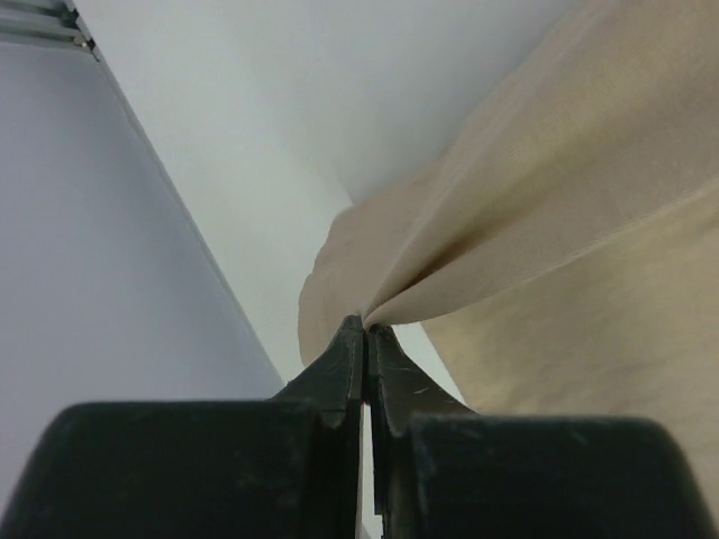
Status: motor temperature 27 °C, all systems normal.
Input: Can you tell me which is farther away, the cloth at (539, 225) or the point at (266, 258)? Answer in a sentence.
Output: Of the pair the cloth at (539, 225) and the point at (266, 258), the one farther out is the point at (266, 258).
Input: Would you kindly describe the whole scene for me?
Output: At the bottom of the view, the two dark jaws of a gripper come together on a fold of tan cloth. The cloth drapes up and across the right side of the view. Behind it are plain whitish surfaces, with a greyish panel on the left.
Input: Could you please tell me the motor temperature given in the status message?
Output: 27 °C
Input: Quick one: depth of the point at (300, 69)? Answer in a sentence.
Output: The camera is separated from the point at (300, 69) by 282 mm.
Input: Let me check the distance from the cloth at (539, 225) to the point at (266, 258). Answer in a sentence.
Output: The estimated distance from the point at (266, 258) to the cloth at (539, 225) is 220 mm.
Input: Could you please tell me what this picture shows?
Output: A dark gripper is pinching a piece of tan fabric in front of a pale surface.
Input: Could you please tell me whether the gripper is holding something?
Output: Yes, the gripper is holding something.
